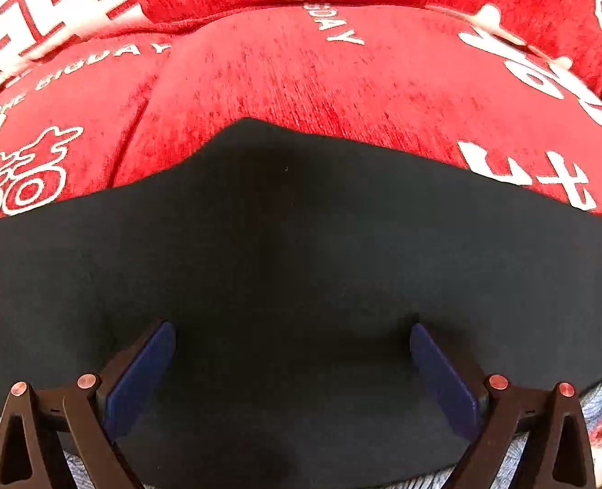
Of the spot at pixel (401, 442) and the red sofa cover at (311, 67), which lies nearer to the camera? It's the spot at pixel (401, 442).
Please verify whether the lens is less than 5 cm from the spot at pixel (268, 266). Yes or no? No
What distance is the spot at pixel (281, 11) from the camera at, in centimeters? Roughly 23.5 cm from the viewpoint.
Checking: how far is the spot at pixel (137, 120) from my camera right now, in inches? It's about 7.8 in away.
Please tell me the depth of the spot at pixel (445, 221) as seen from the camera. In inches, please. Its depth is about 4.5 in.
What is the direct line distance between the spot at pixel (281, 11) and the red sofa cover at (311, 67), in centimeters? 14.2 cm
